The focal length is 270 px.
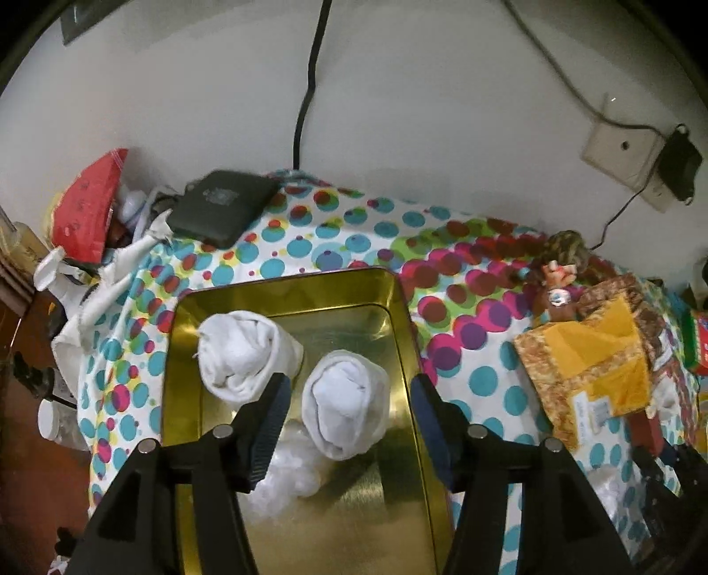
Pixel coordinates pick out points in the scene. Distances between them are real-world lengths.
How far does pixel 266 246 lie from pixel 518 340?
24.1cm

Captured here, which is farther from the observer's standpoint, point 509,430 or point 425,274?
point 425,274

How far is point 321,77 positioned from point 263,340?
0.777ft

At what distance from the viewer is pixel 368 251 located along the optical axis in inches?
9.83

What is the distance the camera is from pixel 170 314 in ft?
0.707

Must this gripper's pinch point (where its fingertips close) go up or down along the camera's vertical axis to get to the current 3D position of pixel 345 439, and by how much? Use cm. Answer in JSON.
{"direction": "down", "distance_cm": 3.7}

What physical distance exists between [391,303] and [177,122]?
345mm

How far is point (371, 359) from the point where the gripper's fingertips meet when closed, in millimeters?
64

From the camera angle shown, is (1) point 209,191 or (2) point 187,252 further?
(1) point 209,191

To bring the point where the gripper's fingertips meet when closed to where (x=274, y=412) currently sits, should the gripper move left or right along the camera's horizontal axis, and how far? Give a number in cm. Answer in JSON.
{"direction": "left", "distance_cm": 2.8}

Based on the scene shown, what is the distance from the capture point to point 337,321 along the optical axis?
0.206m

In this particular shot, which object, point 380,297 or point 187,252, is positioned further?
point 187,252

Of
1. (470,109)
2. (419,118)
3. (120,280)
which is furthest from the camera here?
(120,280)

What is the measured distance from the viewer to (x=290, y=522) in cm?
13.4

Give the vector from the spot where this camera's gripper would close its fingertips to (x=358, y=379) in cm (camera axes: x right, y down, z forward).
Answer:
(0.5, 0.3, 0.5)

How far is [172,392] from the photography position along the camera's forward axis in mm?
139

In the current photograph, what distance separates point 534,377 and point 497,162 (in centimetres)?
20.6

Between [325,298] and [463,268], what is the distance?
0.135 metres

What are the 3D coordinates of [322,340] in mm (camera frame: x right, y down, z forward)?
(-20, 26, 199)

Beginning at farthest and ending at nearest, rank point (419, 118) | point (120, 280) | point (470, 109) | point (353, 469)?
point (120, 280), point (419, 118), point (470, 109), point (353, 469)

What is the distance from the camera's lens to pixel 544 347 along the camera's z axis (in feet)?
0.551

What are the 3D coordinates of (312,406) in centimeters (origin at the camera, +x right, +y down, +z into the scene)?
(-2.0, 5.4, 13.8)

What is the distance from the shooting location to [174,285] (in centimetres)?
22.9

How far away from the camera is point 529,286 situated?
220 mm

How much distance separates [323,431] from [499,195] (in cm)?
28.5

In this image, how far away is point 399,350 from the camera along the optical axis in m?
0.190

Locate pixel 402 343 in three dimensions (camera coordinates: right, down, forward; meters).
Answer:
(0.035, 0.025, 0.175)
